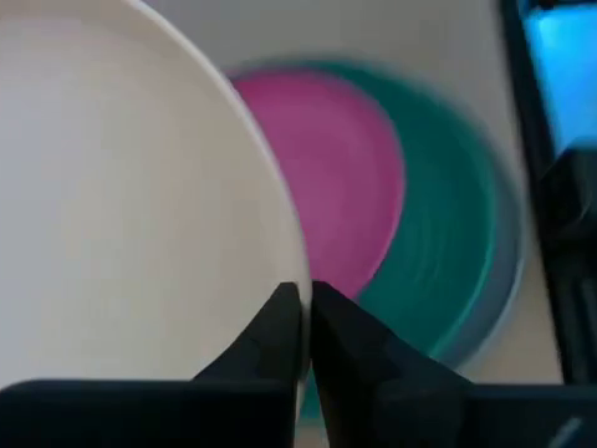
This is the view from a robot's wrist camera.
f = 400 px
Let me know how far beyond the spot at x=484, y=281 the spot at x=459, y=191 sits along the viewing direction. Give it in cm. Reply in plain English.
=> The front-to-back separation from the spot at x=484, y=281 back to the spot at x=459, y=191 is 3.9 centimeters.
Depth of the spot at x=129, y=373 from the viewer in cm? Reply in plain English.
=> In camera coordinates, the spot at x=129, y=373 has a depth of 12.4 centimeters.
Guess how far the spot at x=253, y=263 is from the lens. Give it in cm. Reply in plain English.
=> The camera is separated from the spot at x=253, y=263 by 10.7 centimeters.
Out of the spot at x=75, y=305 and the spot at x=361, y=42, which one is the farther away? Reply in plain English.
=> Of the spot at x=75, y=305 and the spot at x=361, y=42, the more remote from the camera is the spot at x=361, y=42.
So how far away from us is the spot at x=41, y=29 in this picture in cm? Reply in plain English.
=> Along the camera's viewing axis, the spot at x=41, y=29 is 10.4 centimeters out.
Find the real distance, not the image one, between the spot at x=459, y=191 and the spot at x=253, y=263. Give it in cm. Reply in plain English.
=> The spot at x=253, y=263 lies at a distance from the spot at x=459, y=191 of about 19.4 centimeters.
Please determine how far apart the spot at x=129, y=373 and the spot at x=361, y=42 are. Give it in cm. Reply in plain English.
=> The spot at x=129, y=373 and the spot at x=361, y=42 are 33.8 centimeters apart.
